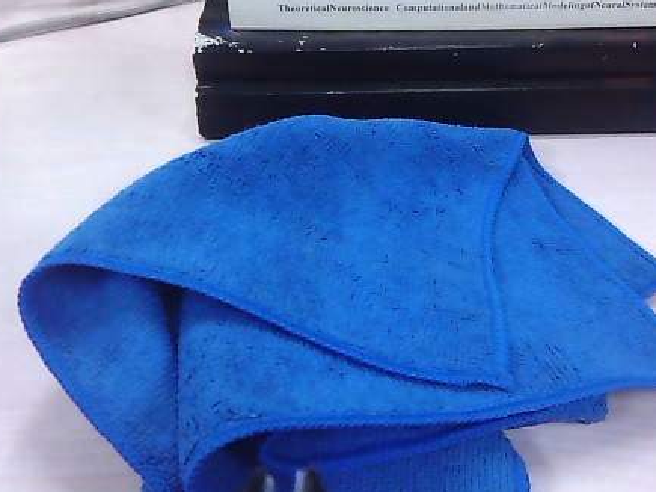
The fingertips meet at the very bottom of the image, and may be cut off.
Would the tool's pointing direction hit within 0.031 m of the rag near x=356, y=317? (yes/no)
no
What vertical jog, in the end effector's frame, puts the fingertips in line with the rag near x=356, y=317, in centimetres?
It's 6.8 cm down.
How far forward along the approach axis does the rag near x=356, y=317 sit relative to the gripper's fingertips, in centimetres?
11.4 cm in the pointing direction.
